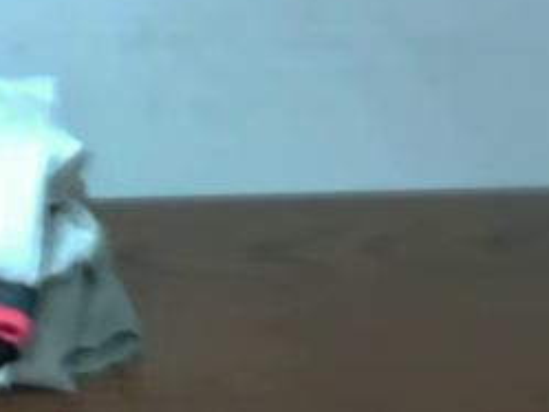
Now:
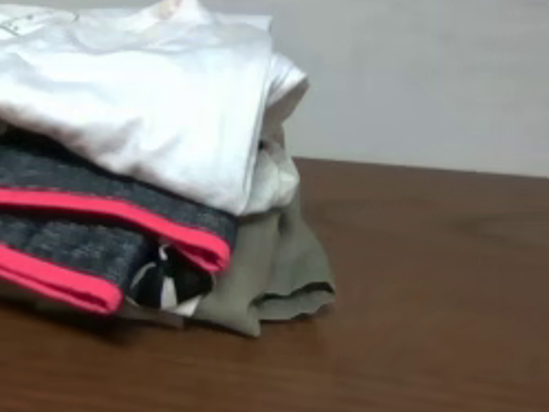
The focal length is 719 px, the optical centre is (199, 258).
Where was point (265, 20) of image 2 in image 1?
[50, 84]
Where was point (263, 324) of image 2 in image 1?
[77, 378]
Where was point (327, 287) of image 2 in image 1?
[133, 334]
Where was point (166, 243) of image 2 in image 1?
out of view
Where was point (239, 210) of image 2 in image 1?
[32, 281]
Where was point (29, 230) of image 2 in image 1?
out of view
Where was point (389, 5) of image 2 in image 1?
[172, 51]
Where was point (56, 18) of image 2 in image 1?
out of view
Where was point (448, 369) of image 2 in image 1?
[251, 395]
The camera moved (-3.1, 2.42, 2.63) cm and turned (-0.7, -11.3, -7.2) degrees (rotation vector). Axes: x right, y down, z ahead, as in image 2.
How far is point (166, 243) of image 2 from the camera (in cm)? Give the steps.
Same point in image 1: out of view, so can't triangulate
Estimated depth ≈ 34.5 cm
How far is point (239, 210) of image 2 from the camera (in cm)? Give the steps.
Same point in image 1: (32, 281)
Lens distortion: small
With the camera's turn undone = (32, 281) rotated by (0.7, 11.3, 7.2) degrees = (175, 260)
Parallax in x = 175 − 239 = -64 px
Pixels from centre = 175 − 199 = -24 px
Depth = (focal length × move right − pixels from centre × move ahead) / parallax = (719 × (-3.1) − (-24) × 2.63) / (-64) = (-2228.9 − (-63.12)) / (-64) = -2165.78 / (-64) = 33.8 cm
